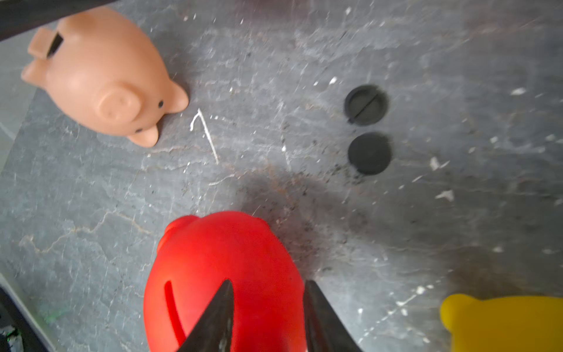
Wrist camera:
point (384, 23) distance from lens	7.4 in.
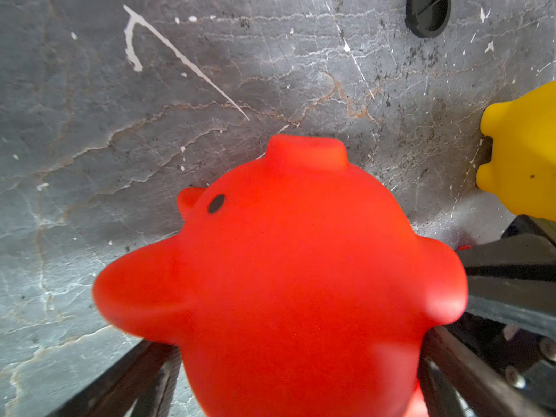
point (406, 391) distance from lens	2.8 in.
